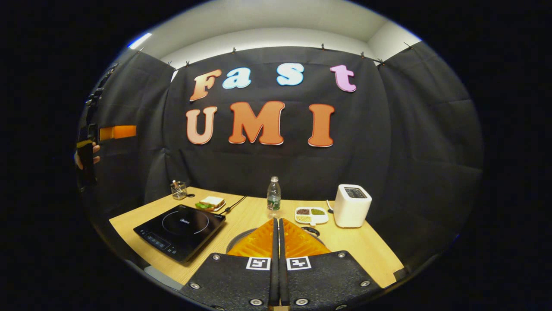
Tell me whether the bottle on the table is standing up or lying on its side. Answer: The bottle is standing upright.
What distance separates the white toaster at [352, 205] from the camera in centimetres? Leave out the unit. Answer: 43.1
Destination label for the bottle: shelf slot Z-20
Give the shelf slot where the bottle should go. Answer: The bottle should go in shelf slot Z-20.
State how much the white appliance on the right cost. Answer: Can't tell its price from a photo.
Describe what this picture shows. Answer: A fisheye view from above a gripper shows a wooden table with a black cooktop, a bottle, a divided tray and a white appliance, in front of black curtains with colorful letters reading "Fast UMI".
